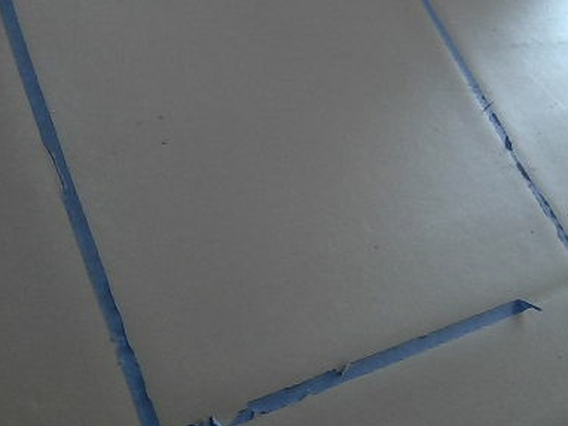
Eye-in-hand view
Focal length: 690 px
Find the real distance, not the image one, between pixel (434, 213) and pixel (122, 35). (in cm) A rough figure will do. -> 27 cm
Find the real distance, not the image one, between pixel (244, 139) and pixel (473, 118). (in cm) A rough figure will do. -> 24 cm
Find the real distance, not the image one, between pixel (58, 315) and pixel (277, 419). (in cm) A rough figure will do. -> 14 cm
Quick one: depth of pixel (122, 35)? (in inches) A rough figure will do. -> 20 in
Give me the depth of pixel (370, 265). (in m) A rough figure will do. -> 0.50 m
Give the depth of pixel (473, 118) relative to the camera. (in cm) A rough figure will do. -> 63 cm
